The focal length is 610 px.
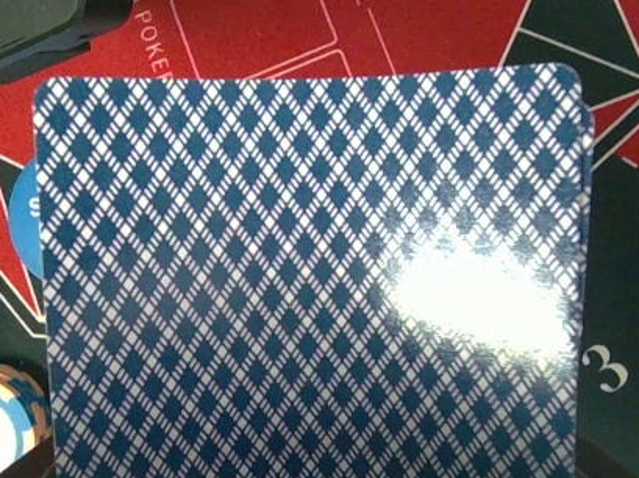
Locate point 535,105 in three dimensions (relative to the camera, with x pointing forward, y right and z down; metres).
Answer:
(0.067, 0.023, -0.014)

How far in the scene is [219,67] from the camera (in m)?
0.192

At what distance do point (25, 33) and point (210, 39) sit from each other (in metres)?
0.098

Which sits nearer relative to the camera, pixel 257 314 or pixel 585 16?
pixel 257 314

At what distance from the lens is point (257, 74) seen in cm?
19.1

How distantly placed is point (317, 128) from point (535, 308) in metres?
0.031

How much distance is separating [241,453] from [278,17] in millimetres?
151

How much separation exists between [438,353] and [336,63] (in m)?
0.136

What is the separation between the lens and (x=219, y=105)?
0.066 metres

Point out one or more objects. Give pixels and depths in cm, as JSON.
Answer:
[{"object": "flat blue disc", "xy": [22, 221], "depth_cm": 19.4}, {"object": "blue-backed card", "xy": [317, 314], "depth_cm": 7.0}]

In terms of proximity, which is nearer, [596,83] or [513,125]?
[513,125]

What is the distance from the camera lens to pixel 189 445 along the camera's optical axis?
72 mm

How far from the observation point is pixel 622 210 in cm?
17.9

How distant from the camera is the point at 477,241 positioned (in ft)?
0.224

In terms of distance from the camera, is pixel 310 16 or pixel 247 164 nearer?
pixel 247 164

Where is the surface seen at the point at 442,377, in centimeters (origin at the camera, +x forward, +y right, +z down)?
(7.0, 1.4, 1.6)

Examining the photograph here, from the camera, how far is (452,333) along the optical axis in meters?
0.070

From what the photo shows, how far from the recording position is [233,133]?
67mm
